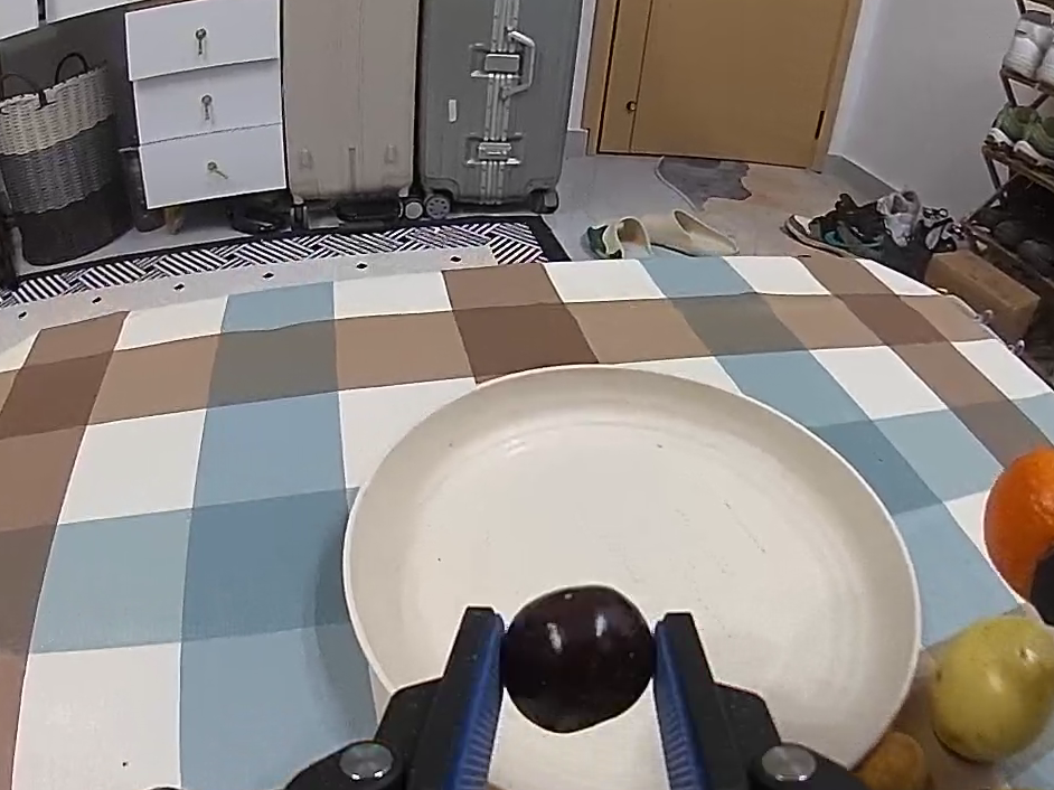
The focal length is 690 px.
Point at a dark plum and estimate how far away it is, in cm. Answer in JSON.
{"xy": [574, 649], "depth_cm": 11.6}
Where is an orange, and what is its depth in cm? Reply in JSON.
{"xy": [1053, 497], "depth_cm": 12.5}
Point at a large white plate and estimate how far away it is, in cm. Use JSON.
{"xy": [655, 487], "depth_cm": 28.6}
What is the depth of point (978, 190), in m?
1.969
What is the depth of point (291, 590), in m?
0.232
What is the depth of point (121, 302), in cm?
125.5
